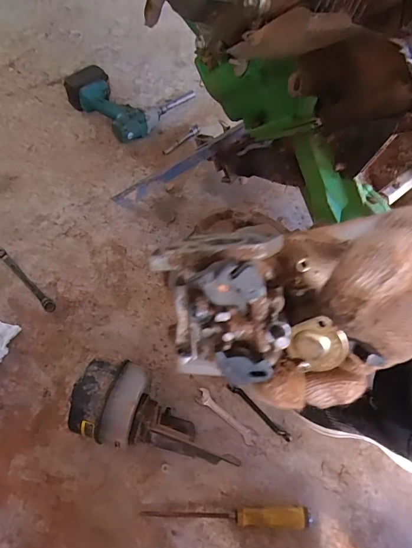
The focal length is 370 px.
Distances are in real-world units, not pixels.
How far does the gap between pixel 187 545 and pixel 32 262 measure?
24.22 inches

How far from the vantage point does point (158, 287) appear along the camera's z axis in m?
0.805

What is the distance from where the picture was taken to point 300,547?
1.878 ft

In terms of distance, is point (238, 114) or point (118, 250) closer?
point (238, 114)

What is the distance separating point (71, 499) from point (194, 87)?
1002 mm

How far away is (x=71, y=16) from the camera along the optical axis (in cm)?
125.7

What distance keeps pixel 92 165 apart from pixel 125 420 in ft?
2.149

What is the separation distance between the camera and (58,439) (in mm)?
642

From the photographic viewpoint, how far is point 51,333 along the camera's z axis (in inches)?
29.36

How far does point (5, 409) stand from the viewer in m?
0.671

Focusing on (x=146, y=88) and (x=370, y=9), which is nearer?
(x=370, y=9)

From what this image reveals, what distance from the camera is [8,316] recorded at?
76.0 cm

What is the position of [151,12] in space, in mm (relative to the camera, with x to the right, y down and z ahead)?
(-93, -448, 640)

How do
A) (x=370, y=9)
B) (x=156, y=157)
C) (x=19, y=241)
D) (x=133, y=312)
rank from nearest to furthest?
(x=370, y=9) → (x=133, y=312) → (x=19, y=241) → (x=156, y=157)

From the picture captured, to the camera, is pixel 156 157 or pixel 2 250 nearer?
pixel 2 250

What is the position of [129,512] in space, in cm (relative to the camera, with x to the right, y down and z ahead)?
(-12.1, 38.0, 59.4)

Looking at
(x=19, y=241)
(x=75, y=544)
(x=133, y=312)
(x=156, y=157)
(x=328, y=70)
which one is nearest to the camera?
(x=328, y=70)

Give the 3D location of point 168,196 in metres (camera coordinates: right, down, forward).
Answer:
(-0.092, -0.191, 0.919)

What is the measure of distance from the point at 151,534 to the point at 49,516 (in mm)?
165

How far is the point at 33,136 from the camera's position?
0.998 meters

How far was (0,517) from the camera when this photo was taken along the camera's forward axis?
1.945ft

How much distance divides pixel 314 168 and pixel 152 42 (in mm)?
847

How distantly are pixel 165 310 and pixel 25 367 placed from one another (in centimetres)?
28.5
